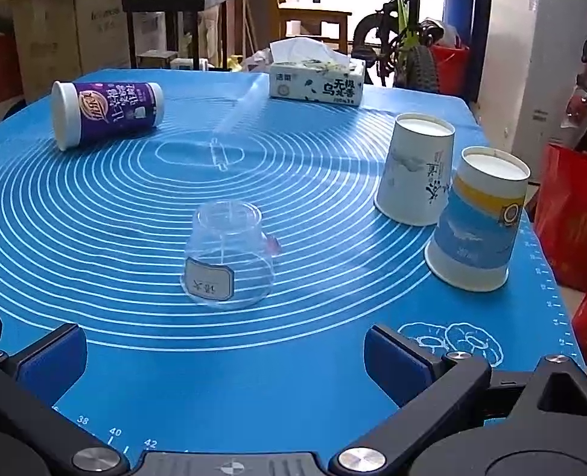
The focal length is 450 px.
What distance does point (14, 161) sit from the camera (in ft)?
1.47

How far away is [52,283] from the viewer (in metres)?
0.29

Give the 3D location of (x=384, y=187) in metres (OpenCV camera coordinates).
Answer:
(0.080, -0.043, 0.388)

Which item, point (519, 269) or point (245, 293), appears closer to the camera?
point (245, 293)

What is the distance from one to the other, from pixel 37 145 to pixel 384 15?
56.73 inches

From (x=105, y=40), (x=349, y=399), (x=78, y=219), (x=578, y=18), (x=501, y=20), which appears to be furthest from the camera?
(x=501, y=20)

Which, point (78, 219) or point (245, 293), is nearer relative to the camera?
point (245, 293)

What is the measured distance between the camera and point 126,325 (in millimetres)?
264

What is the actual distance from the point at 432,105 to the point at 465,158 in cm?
42.3

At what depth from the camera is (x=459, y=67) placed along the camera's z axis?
202.2 centimetres

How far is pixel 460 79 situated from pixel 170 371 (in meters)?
2.22

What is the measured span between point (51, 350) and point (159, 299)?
0.613 feet

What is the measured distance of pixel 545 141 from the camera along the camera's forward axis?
1394 mm

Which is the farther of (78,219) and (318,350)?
(78,219)

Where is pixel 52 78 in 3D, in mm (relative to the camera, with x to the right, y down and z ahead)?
(-615, -418, 993)

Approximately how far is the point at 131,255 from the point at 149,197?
89mm

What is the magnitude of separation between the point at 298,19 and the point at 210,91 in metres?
1.54

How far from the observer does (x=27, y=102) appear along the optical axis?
41.57 inches

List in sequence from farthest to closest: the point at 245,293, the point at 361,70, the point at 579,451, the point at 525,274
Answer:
1. the point at 361,70
2. the point at 525,274
3. the point at 245,293
4. the point at 579,451

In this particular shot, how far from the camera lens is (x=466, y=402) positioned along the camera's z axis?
3.07 inches

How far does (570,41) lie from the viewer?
1177mm

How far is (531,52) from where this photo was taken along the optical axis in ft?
4.13

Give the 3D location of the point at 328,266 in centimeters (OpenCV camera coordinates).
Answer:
(2.5, 2.0, 32.7)
